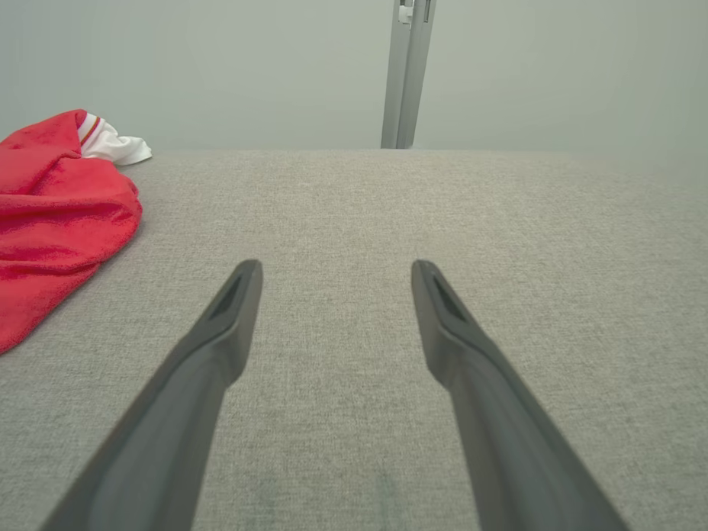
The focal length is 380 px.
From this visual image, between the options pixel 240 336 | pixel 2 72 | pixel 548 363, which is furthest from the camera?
pixel 2 72

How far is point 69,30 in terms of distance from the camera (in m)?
0.552

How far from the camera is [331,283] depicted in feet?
0.782

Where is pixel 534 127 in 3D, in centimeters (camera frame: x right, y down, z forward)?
(37.2, -28.5, 78.2)

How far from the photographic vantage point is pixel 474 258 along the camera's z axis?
266 mm

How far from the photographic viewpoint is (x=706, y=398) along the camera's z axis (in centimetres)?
19.7

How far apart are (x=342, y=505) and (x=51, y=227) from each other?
238 mm

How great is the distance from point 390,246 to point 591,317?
0.130 m

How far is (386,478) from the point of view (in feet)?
0.527

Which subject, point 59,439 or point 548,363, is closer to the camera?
point 59,439

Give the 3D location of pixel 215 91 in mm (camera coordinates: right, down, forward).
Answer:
(-253, -319, 647)

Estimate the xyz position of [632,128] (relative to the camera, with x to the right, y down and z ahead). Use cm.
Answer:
(59.0, -29.1, 80.4)

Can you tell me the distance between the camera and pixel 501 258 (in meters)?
0.267

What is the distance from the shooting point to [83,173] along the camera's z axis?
0.856 ft

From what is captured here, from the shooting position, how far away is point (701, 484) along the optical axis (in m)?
0.169

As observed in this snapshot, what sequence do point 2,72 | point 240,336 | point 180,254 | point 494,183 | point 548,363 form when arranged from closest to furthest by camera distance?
point 240,336
point 548,363
point 180,254
point 494,183
point 2,72

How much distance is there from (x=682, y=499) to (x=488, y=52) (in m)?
0.719

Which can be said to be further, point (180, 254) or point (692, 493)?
point (180, 254)

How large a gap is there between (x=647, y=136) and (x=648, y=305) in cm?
79.1

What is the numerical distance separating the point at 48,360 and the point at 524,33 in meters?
0.818

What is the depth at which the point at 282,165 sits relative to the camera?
0.380 m

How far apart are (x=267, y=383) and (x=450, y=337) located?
0.130 metres

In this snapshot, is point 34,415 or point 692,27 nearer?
point 34,415
